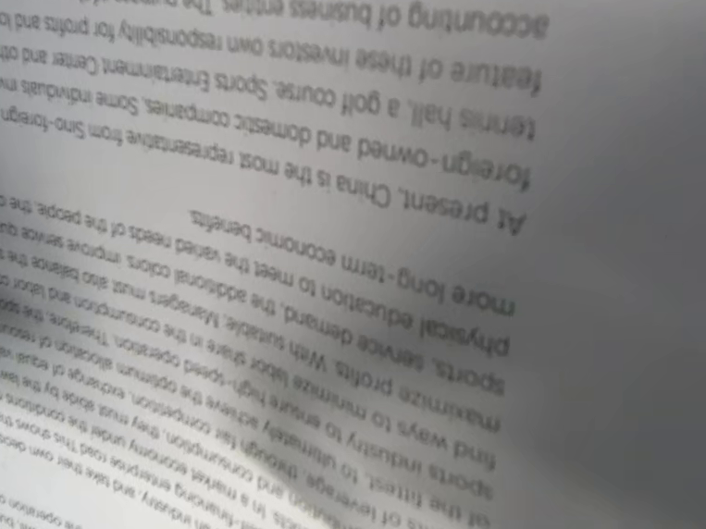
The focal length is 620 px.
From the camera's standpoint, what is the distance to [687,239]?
0.081 metres

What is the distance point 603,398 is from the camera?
0.092 metres

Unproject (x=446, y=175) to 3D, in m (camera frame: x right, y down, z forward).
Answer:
(0.014, -0.012, 0.091)

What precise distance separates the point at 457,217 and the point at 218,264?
45 millimetres

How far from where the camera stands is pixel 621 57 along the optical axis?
0.076 meters

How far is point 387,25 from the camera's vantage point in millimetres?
87

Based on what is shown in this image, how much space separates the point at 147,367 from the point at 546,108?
91mm

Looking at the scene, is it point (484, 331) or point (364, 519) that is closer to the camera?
point (484, 331)

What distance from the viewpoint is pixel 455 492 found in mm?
108

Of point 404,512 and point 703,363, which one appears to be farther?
point 404,512

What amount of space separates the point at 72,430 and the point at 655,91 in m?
0.135

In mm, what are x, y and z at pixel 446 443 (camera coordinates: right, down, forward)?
(16, 28, 106)

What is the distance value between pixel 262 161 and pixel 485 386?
50mm

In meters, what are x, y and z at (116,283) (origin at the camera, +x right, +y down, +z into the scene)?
(-0.045, 0.003, 0.127)

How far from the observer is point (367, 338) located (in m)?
0.106

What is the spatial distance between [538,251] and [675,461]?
0.118ft

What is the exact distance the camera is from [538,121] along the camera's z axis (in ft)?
0.273

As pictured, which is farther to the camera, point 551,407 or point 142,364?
point 142,364

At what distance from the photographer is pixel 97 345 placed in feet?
0.443

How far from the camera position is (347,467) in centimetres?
11.7
